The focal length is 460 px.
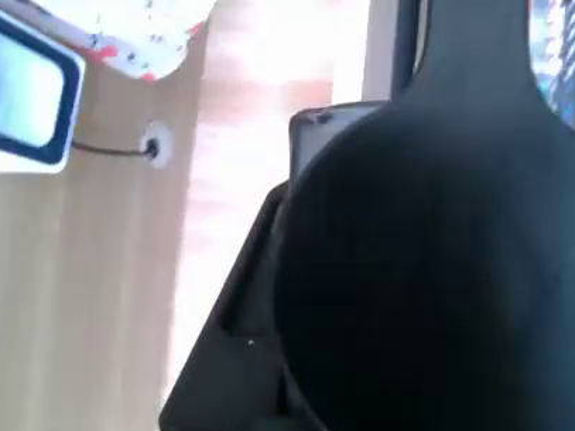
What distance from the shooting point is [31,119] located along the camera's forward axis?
0.346m

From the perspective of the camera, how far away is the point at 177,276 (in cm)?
62.6

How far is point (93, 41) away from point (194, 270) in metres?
0.310

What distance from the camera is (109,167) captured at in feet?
1.695

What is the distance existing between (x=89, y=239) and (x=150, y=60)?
19.4cm

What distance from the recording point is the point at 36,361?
17.85 inches

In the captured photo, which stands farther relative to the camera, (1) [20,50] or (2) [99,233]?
(2) [99,233]

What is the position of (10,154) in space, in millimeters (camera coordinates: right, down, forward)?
(-188, -41, 335)

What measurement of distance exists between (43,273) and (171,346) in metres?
0.221

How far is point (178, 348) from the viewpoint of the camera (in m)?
0.619

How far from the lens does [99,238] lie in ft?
1.681

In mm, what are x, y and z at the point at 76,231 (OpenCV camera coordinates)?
(-208, 16, 483)

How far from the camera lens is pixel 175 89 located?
62.3cm

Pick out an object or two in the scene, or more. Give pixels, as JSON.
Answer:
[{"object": "dark round mass", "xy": [468, 262]}]

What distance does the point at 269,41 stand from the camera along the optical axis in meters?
0.625

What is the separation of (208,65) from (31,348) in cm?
40.1

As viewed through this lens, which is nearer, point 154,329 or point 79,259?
point 79,259

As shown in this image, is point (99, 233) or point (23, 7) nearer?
point (23, 7)
